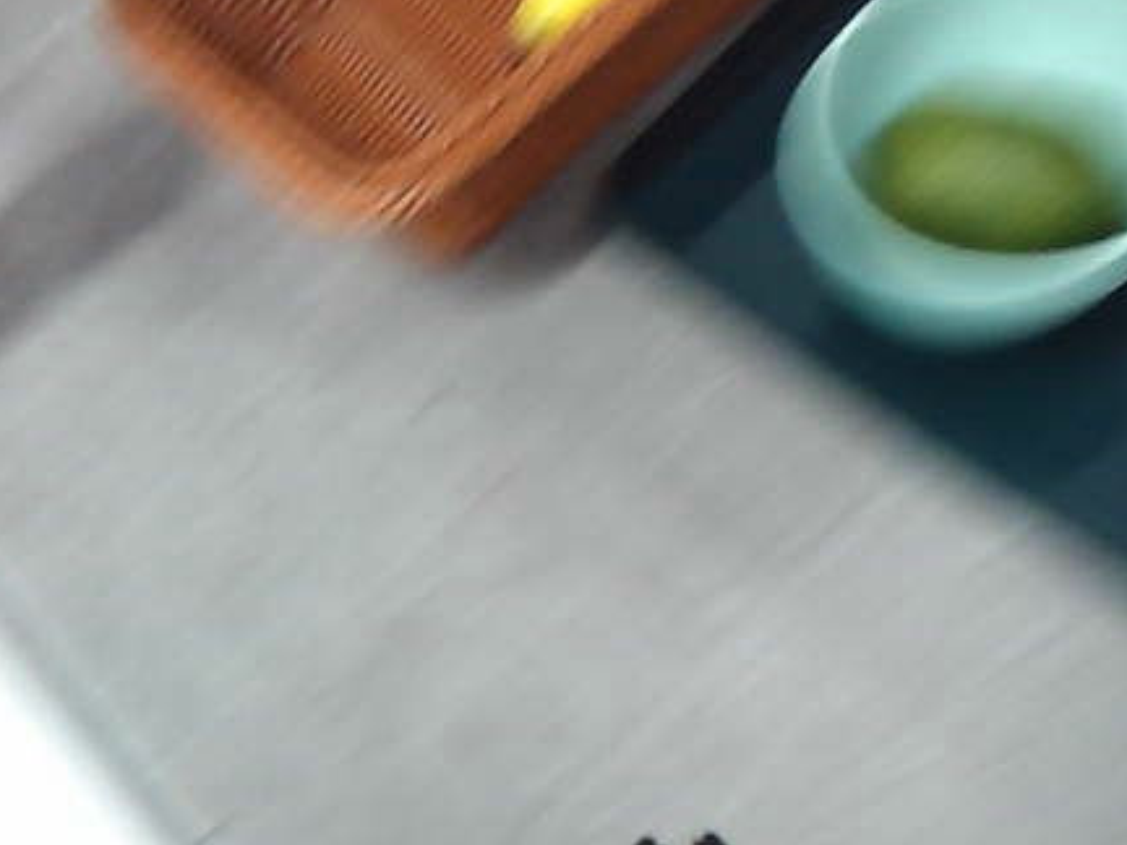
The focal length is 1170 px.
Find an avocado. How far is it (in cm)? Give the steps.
Pixel: (990, 178)
Endpoints: (979, 251), (1007, 113)
Apparent span = √((1007 − 979)² + (251 − 113)²) = 141 px
Real span ≈ 4.0 cm
Distance = focal length × real span ÷ apparent span = 1170 × 4.0 ÷ 141 = 33.2 cm
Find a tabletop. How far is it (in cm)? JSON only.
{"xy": [603, 601], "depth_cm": 36.8}
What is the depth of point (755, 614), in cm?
35.7
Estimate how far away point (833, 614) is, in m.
0.353
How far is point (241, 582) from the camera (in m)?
0.397
